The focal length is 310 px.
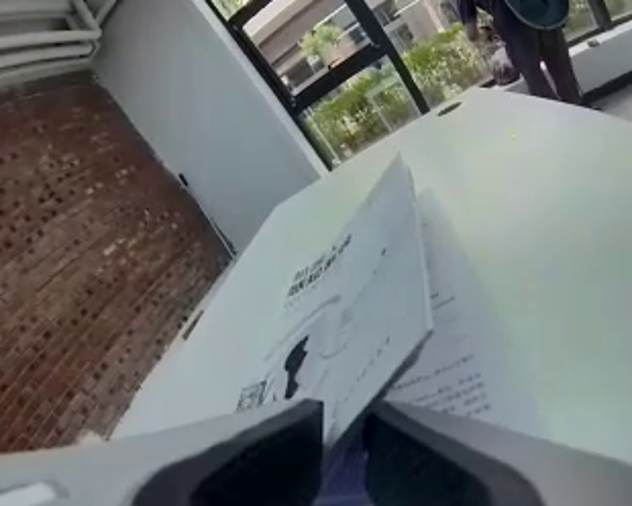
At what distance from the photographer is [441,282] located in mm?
202

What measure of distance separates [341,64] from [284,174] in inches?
39.05

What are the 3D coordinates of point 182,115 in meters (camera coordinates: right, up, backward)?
(-1.137, 1.151, -2.374)

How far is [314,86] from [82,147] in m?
1.853

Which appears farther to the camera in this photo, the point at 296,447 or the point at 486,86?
the point at 486,86

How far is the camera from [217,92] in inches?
88.32

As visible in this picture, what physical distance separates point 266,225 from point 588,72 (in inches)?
99.19

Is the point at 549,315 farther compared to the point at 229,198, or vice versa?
the point at 229,198

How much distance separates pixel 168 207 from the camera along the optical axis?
2468 millimetres

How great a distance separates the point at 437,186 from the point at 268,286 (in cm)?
24.5

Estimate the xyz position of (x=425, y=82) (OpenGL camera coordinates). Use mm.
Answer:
(831, 1331, -2108)

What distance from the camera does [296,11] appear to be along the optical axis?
200.4 cm

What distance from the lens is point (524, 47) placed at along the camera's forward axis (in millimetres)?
1293

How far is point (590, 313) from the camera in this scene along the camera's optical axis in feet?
0.379

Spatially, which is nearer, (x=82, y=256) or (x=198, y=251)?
(x=82, y=256)

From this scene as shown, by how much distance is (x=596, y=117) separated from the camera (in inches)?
8.71

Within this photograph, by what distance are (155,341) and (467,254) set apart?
7.127 feet

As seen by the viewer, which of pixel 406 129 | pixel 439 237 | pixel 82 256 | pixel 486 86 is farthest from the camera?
pixel 486 86

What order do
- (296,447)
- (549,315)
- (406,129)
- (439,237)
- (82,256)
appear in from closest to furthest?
1. (296,447)
2. (549,315)
3. (439,237)
4. (406,129)
5. (82,256)

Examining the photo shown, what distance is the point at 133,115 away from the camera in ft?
7.931

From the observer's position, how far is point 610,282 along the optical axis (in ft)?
0.383

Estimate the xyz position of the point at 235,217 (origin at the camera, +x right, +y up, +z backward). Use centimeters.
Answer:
(-74.3, 32.7, -278.4)

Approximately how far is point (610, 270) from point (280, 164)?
2496 mm
